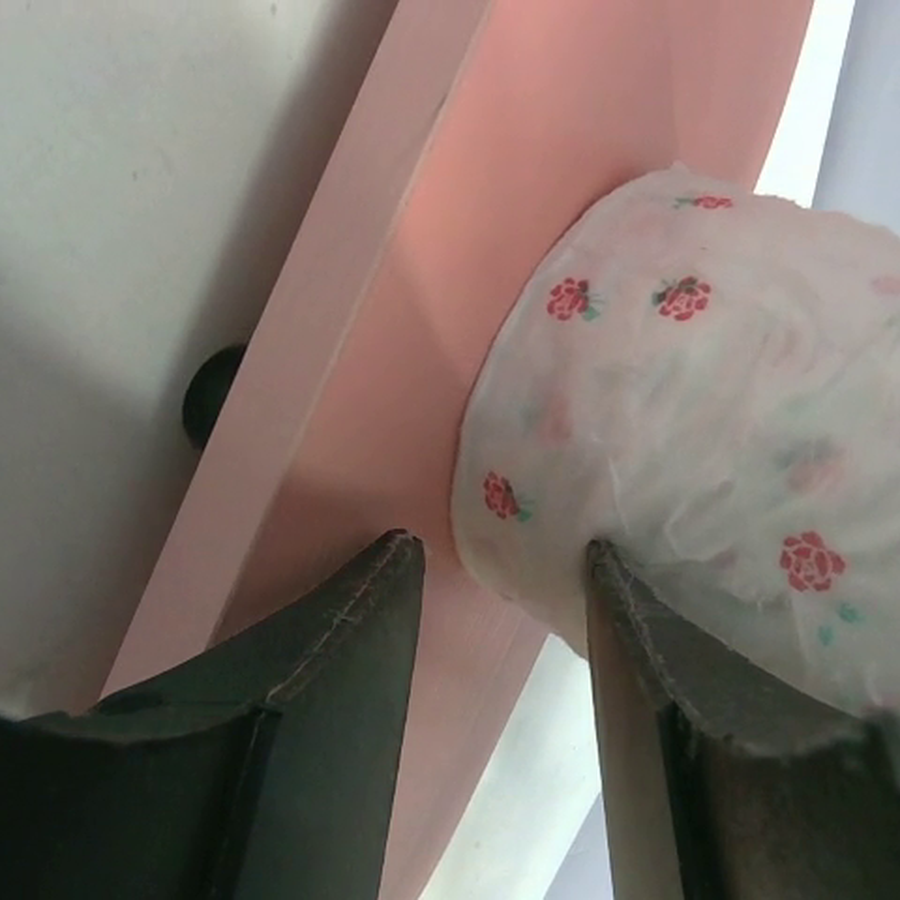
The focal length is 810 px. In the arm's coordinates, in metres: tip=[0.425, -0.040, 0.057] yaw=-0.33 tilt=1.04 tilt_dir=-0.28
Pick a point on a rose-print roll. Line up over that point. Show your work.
Rose-print roll: pixel (899, 449)
Spot straight below the gripper: (410, 507)
Error right in the image: about 0.025 m
Error up in the image: about 0.036 m
Image right, in the arm's axes = (cos(yaw), sin(yaw)) = (cos(-0.33), sin(-0.33)) = (0.946, -0.324)
Image up, in the arm's axes = (-sin(yaw), cos(yaw)) = (0.324, 0.946)
Move = error right * image right + error up * image up = 0.025 * (0.946, -0.324) + 0.036 * (0.324, 0.946) = (0.035, 0.026) m
New position = tip + move = (0.425, -0.040) + (0.035, 0.026) = (0.460, -0.014) m
Distance to move = sqrt(0.035^2 + 0.026^2) = 0.044 m
Lined up before moving (within 0.02 m)? 0.044 >= 0.02, so no
